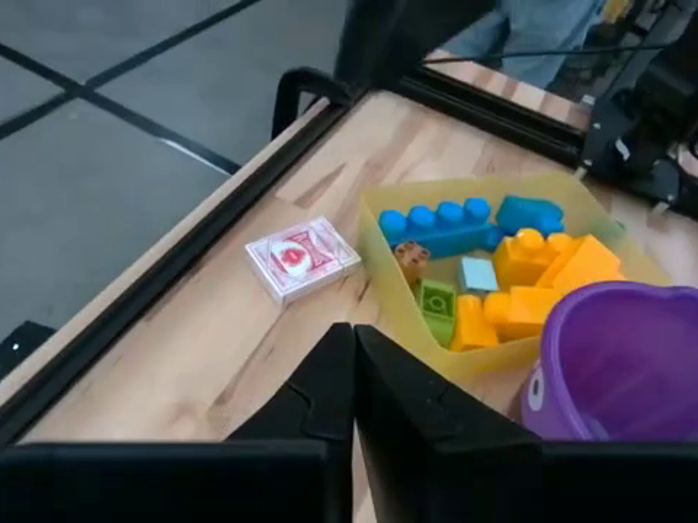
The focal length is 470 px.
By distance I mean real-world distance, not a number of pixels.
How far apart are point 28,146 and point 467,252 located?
1.799 m

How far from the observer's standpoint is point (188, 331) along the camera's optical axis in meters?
0.388

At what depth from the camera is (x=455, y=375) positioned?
388 millimetres

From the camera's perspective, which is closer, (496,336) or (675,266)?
(496,336)

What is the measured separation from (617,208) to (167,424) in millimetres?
586

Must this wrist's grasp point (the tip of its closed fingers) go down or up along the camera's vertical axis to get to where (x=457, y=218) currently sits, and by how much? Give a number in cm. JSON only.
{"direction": "up", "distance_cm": 6.2}

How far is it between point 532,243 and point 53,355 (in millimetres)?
428

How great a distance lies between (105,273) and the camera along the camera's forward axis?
54.54 inches

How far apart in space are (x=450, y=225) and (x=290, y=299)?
173 millimetres

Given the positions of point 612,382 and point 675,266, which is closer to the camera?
point 612,382

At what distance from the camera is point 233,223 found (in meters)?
0.477

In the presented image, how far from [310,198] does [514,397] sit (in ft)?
0.937

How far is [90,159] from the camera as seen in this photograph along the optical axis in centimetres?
168.4

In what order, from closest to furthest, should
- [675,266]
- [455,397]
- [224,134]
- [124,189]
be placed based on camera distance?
1. [455,397]
2. [675,266]
3. [124,189]
4. [224,134]

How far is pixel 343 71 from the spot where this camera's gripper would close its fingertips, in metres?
0.265

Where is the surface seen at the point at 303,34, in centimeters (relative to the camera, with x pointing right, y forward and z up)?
(-26.5, 267.2, 129.6)

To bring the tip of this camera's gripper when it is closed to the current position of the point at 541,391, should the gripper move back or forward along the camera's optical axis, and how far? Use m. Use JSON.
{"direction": "forward", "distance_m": 0.181}

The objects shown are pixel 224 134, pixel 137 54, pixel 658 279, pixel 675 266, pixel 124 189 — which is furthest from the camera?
pixel 137 54

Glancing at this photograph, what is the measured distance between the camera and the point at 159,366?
363 millimetres

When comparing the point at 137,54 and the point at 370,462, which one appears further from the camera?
the point at 137,54

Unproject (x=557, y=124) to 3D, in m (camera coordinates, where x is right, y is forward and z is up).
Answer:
(0.297, 0.699, 0.197)

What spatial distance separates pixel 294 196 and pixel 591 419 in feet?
1.146

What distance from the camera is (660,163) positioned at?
2.112 feet

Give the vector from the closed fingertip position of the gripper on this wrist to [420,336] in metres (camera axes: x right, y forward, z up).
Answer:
(0.054, 0.267, -0.039)

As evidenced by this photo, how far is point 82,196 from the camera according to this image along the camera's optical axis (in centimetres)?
156.1

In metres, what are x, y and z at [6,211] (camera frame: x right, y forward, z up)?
(-1.121, 1.450, 0.165)

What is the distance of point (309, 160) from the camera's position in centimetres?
56.7
